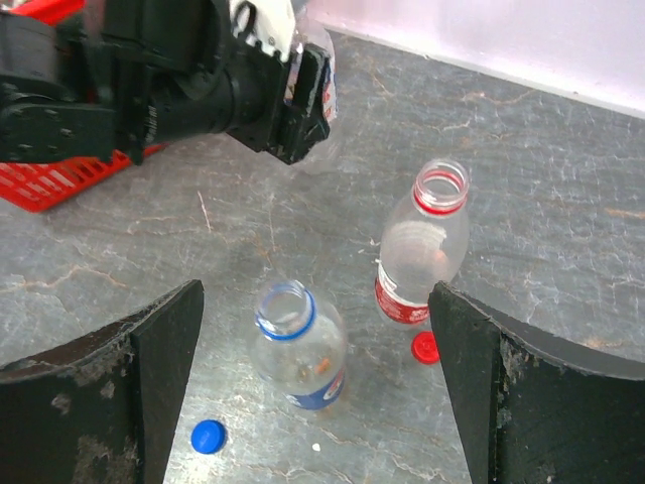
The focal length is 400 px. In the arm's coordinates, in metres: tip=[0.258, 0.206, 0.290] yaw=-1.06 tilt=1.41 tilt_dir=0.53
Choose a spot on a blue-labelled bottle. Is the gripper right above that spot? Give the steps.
Blue-labelled bottle: at (298, 338)
Spot straight below the gripper: (336, 364)
Offset right in the picture ≈ -0.020 m
Offset up in the picture ≈ 0.008 m
Picture right, in the arm's axes = (cos(yaw), sin(yaw)) = (cos(-1.06), sin(-1.06)) = (0.489, -0.872)
Picture up, in the arm's axes = (-sin(yaw), cos(yaw)) = (0.872, 0.489)
Move = offset right × picture right + offset up × picture up = -0.020 × (0.489, -0.872) + 0.008 × (0.872, 0.489) = (-0.003, 0.021) m
New position = tip + move = (0.258, 0.206) + (-0.003, 0.021) = (0.255, 0.227) m
Length of the move = √((-0.003)² + 0.021²) = 0.021 m
Lined up (within 0.02 m)? 0.021 ≥ 0.02, so no
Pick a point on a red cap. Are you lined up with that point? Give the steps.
Red cap: at (424, 345)
Spot straight below the gripper: (336, 364)
Offset right in the picture ≈ 0.079 m
Offset up in the picture ≈ 0.050 m
Picture right, in the arm's axes = (cos(yaw), sin(yaw)) = (cos(-1.06), sin(-1.06)) = (0.489, -0.872)
Picture up, in the arm's axes = (-sin(yaw), cos(yaw)) = (0.872, 0.489)
Move = offset right × picture right + offset up × picture up = 0.079 × (0.489, -0.872) + 0.050 × (0.872, 0.489) = (0.082, -0.044) m
New position = tip + move = (0.258, 0.206) + (0.082, -0.044) = (0.340, 0.162) m
Length of the move = √(0.082² + (-0.044)²) = 0.093 m
Lined up (within 0.02 m)? 0.093 ≥ 0.02, so no
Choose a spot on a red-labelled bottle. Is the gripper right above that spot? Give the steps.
Red-labelled bottle: at (424, 242)
Spot straight below the gripper: (336, 364)
Offset right in the picture ≈ 0.062 m
Offset up in the picture ≈ 0.072 m
Picture right, in the arm's axes = (cos(yaw), sin(yaw)) = (cos(-1.06), sin(-1.06)) = (0.489, -0.872)
Picture up, in the arm's axes = (-sin(yaw), cos(yaw)) = (0.872, 0.489)
Move = offset right × picture right + offset up × picture up = 0.062 × (0.489, -0.872) + 0.072 × (0.872, 0.489) = (0.093, -0.019) m
New position = tip + move = (0.258, 0.206) + (0.093, -0.019) = (0.351, 0.187) m
Length of the move = √(0.093² + (-0.019)²) = 0.095 m
Lined up (within 0.02 m)? 0.095 ≥ 0.02, so no
